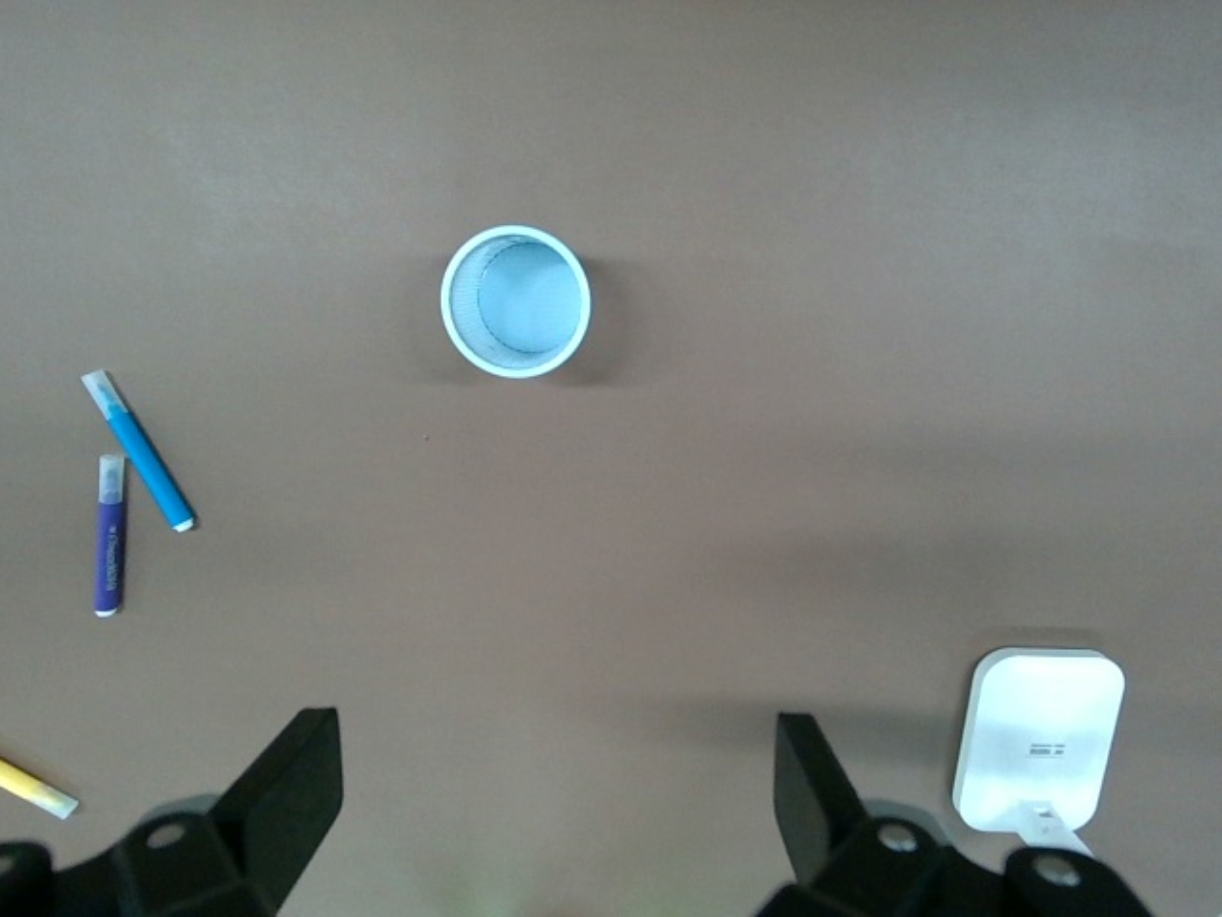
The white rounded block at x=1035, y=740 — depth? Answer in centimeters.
60.5

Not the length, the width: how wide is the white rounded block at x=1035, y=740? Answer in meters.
0.126

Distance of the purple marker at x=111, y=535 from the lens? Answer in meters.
0.568

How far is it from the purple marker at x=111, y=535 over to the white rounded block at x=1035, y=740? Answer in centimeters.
75.9

